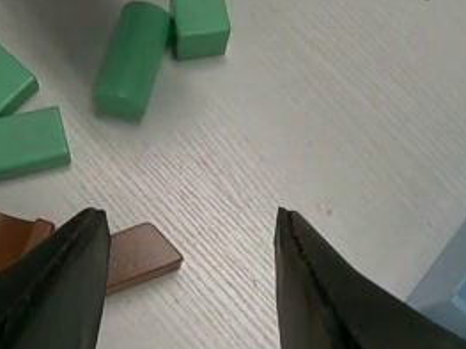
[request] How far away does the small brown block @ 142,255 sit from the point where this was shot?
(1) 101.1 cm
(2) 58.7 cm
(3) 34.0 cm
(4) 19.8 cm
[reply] (3)
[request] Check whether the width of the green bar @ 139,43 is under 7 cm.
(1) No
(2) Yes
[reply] (2)
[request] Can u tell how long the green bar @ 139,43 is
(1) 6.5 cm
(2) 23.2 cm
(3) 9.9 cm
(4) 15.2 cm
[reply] (1)
